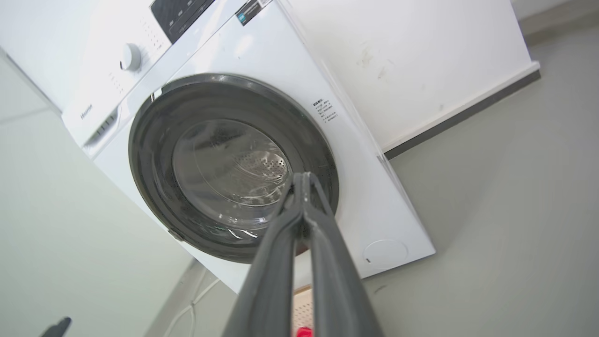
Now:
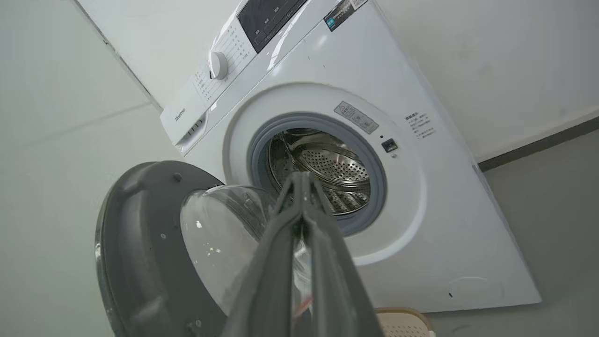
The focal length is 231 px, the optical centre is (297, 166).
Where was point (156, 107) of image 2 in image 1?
[55, 112]
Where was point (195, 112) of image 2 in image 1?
[105, 108]
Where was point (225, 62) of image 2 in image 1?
[137, 53]
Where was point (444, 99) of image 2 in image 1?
[354, 100]
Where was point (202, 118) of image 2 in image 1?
[113, 114]
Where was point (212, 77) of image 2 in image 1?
[123, 69]
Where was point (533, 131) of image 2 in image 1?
[422, 124]
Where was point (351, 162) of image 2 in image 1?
[279, 159]
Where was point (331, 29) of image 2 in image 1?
[243, 23]
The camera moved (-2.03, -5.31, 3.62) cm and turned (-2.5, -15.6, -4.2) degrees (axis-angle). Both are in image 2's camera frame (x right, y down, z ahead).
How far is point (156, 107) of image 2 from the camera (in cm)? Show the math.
Match in image 1: (55, 112)
Lens distortion: too large to triangulate
Depth ≈ 131.2 cm
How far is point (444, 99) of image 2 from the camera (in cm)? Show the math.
Match in image 1: (354, 100)
Lens distortion: small
With the camera's turn undone = (354, 100) rotated by (2.5, 15.6, 4.2) degrees = (435, 88)
Parallax in y = 88 - 99 = -11 px
Pixels from centre = 88 - 166 = -78 px
Depth = (focal length × move down - pixels from centre × move ahead) / parallax = (231 × (-5.31) - (-78) × 3.62) / (-11) = (-1226.61 - (-282.36)) / (-11) = -944.25 / (-11) = 85.8 cm
